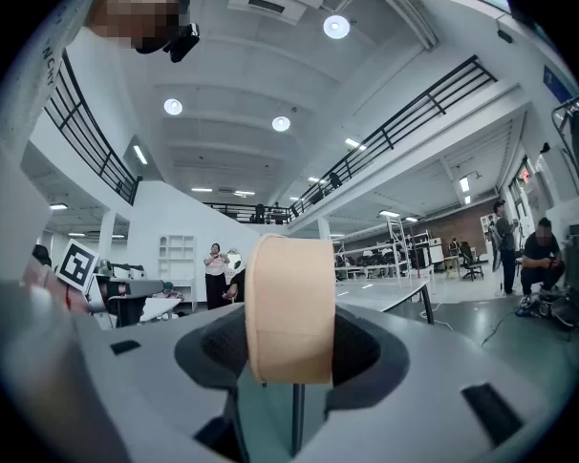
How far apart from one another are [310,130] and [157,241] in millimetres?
6212

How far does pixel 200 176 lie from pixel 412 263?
9281mm

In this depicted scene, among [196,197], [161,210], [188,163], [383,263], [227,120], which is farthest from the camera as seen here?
[196,197]

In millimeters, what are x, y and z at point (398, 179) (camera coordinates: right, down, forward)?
(2114, -1008, 2320)

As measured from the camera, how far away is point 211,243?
362.6 cm

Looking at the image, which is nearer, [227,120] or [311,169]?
[227,120]

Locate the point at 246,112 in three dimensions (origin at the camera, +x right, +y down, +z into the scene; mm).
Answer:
(-1512, -4165, 4095)

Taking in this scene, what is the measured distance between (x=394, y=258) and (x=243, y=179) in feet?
25.310

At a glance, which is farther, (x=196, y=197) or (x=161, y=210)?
(x=196, y=197)

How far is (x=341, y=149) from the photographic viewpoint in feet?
17.597

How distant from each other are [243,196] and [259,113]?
5.226 metres

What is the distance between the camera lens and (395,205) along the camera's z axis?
153.50 inches

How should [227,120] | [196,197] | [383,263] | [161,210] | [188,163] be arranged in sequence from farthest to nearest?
[196,197], [188,163], [227,120], [161,210], [383,263]

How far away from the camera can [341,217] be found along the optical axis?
500.5 cm

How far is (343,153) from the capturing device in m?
5.546

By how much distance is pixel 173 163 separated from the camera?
5513mm

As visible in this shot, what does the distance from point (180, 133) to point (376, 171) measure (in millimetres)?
6794

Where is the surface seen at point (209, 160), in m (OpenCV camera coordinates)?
(-3.752, -3.342, 5.930)

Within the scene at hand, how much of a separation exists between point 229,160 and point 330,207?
5.279 meters

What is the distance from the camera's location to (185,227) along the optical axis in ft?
11.199

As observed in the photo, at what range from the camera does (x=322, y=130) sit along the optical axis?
4.409 m

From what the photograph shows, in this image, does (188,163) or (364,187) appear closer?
(364,187)

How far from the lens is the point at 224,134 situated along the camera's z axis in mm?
4824
